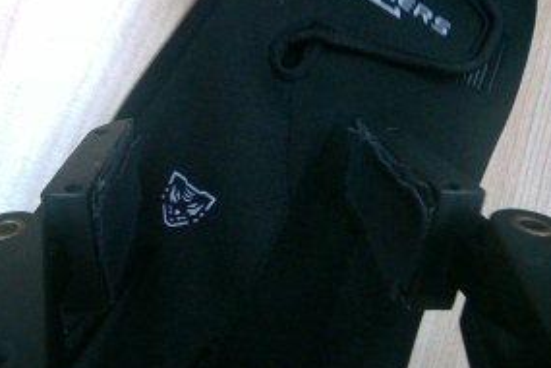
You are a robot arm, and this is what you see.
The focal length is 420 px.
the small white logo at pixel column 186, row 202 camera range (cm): 9.4
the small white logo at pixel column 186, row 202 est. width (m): 0.011
